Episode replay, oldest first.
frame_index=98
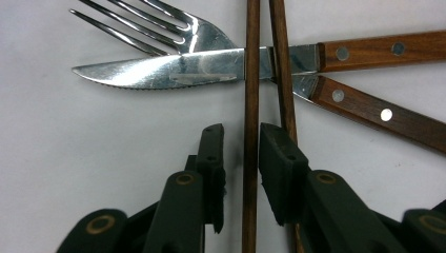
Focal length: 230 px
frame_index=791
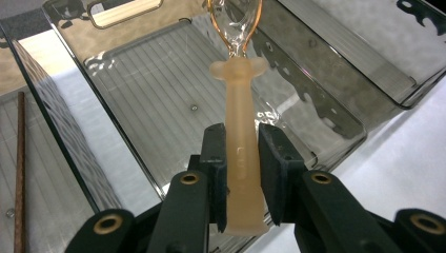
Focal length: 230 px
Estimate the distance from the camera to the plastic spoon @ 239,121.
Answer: approximately 85 mm
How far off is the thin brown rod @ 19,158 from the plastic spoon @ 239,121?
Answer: approximately 233 mm
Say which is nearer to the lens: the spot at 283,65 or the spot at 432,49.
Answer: the spot at 283,65
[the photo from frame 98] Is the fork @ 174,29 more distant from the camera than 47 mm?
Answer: yes
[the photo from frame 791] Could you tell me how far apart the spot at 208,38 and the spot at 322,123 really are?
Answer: approximately 183 mm
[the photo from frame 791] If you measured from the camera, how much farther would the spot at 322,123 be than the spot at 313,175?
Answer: approximately 140 mm
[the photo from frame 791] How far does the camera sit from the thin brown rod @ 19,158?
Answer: approximately 209 mm
